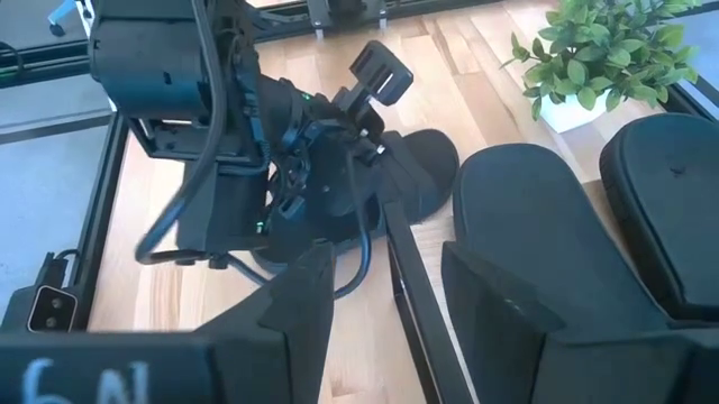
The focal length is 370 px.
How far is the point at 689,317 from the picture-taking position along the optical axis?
17.8cm

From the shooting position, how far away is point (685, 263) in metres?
0.187

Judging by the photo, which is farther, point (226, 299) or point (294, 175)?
point (226, 299)

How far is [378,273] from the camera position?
14.84 inches

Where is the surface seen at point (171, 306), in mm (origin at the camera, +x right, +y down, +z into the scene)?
(-191, 108, 372)

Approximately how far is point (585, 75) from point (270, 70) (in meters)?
0.427

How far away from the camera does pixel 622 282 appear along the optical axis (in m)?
0.186

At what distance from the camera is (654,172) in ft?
0.710

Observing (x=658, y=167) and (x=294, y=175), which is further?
(x=294, y=175)

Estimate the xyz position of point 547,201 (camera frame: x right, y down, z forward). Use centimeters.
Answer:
(11.1, 0.0, 21.1)

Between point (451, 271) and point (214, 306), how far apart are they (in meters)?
0.333

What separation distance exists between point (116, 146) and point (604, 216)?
1.844ft

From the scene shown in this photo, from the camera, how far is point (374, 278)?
14.74 inches

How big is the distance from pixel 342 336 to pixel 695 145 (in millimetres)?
303

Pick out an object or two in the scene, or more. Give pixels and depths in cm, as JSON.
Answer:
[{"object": "black frame bar", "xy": [410, 279], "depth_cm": 18.9}]

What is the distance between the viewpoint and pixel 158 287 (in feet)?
1.263

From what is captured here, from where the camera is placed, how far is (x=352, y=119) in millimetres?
313

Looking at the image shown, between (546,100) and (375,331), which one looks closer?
(375,331)
